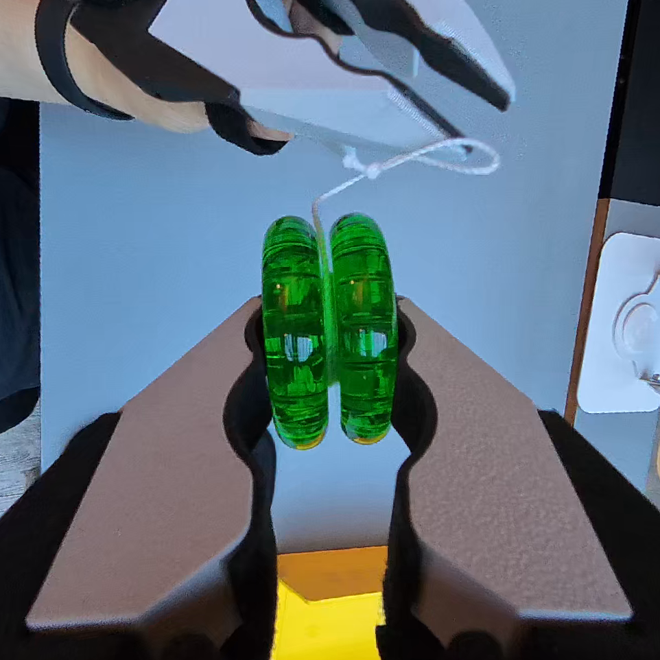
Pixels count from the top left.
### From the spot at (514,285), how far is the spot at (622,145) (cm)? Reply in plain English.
Going straight from the spot at (514,285) to the spot at (622,145) covers 21.7 cm.

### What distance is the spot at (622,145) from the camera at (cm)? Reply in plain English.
The camera is separated from the spot at (622,145) by 65.1 cm.

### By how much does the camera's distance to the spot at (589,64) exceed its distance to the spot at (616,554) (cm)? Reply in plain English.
Depth-wise, the spot at (589,64) exceeds the spot at (616,554) by 54.4 cm.

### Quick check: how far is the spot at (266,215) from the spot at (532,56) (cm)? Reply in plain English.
As the crow flies, the spot at (266,215) to the spot at (532,56) is 33.6 cm.

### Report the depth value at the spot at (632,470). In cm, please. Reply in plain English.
Relative to the camera, the spot at (632,470) sits at a depth of 75.4 cm.

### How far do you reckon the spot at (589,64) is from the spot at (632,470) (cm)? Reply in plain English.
Going straight from the spot at (589,64) to the spot at (632,470) covers 52.7 cm.

